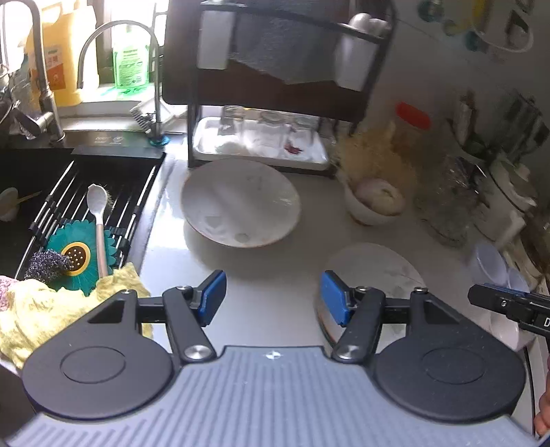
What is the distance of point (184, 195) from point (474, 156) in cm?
70.0

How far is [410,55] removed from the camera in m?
0.445

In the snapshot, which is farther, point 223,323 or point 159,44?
point 159,44

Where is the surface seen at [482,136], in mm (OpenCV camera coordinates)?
(643, -249, 579)

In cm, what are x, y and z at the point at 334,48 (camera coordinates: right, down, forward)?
(9.5, -26.6, 33.9)

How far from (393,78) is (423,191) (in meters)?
0.270

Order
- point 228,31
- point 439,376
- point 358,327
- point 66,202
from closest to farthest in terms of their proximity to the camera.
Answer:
point 439,376 → point 358,327 → point 228,31 → point 66,202

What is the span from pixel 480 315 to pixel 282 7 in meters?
0.644

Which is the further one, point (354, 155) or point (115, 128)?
point (115, 128)

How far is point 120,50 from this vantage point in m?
0.423

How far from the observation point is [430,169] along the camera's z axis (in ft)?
1.750

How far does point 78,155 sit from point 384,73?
700 millimetres

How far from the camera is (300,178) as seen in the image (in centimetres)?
50.1

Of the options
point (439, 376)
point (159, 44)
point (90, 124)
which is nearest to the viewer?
point (439, 376)

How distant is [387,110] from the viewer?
0.553 metres

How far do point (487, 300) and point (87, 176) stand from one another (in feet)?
2.241

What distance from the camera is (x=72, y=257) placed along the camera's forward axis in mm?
361

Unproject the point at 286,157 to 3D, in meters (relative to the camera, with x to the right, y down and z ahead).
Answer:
(0.024, -0.120, 0.512)

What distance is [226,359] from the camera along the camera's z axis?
56 millimetres

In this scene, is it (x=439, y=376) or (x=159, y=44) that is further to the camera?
(x=159, y=44)

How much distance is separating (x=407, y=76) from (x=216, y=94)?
43.8 centimetres

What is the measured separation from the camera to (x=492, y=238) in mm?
523

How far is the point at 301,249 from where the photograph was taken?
0.391 metres
